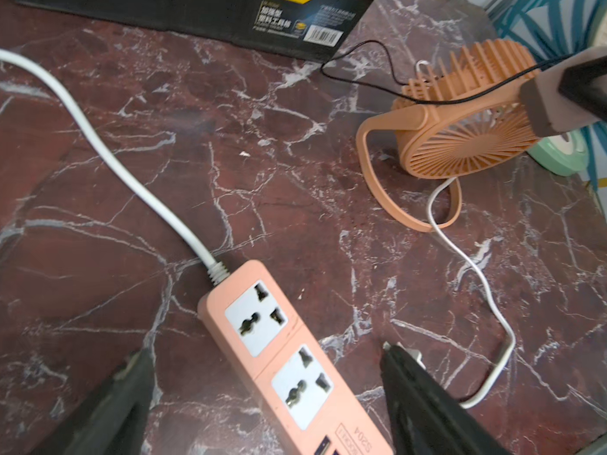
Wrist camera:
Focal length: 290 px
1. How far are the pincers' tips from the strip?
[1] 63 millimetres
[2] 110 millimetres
[2]
